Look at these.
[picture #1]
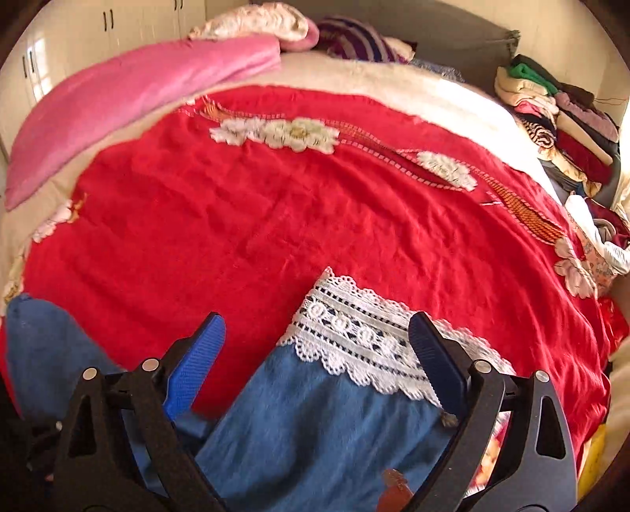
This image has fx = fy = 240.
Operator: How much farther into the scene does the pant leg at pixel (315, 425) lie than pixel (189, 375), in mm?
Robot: Roughly 42 millimeters farther from the camera.
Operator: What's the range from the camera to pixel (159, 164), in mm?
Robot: Maybe 259 millimeters.
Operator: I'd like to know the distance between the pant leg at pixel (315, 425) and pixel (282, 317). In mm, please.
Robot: About 82 millimeters, straight-line.
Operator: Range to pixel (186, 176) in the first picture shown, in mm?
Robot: The camera is 249 millimeters from pixel (186, 176) in the first picture shown.
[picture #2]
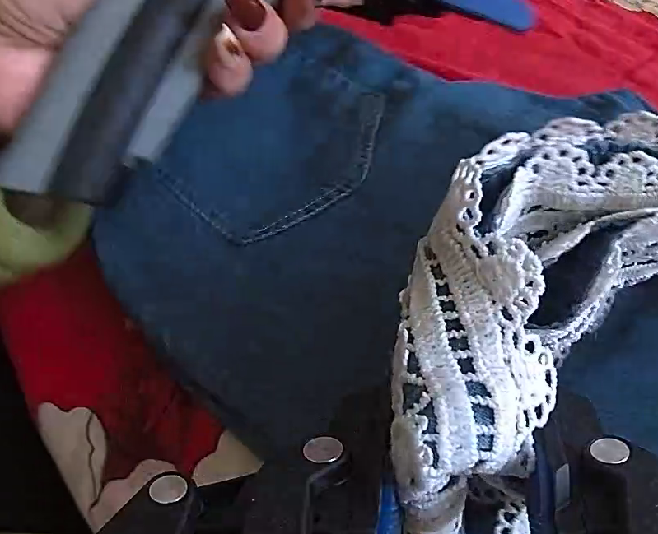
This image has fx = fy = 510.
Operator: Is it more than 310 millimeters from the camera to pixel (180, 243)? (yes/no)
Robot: no
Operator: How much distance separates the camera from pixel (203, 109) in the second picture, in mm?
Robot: 240 millimeters.
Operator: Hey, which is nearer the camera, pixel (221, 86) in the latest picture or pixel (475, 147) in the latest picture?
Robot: Pixel (221, 86) in the latest picture, I think.
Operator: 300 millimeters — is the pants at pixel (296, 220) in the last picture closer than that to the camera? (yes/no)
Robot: yes
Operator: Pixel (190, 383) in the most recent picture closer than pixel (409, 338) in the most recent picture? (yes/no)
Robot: no
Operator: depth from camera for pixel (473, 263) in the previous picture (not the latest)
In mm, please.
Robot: Close to 214 millimeters.
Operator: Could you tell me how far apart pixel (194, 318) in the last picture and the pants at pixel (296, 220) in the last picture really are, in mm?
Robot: Roughly 58 millimeters.
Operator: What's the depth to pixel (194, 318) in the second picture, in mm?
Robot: It's 181 millimeters away.
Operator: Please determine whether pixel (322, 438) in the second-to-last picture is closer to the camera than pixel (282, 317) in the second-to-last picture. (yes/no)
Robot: yes
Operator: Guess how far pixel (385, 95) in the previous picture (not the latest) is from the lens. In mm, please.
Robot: Roughly 556 millimeters.
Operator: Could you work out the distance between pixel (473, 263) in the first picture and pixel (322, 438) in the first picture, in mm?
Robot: About 215 millimeters, straight-line.
